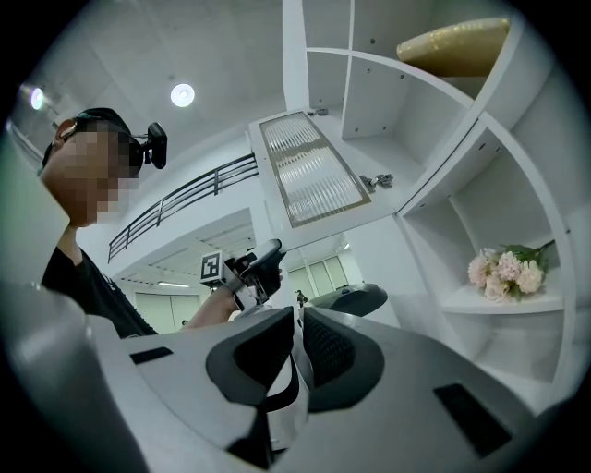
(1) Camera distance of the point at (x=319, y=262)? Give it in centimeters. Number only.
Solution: 538.7
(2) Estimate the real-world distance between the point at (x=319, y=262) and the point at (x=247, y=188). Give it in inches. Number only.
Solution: 165.1
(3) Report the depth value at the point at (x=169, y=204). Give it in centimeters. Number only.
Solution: 239.5
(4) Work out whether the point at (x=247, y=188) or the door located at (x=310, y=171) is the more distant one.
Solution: point at (x=247, y=188)
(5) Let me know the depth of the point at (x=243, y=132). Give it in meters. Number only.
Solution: 3.047
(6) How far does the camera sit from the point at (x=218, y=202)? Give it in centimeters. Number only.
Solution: 195.1
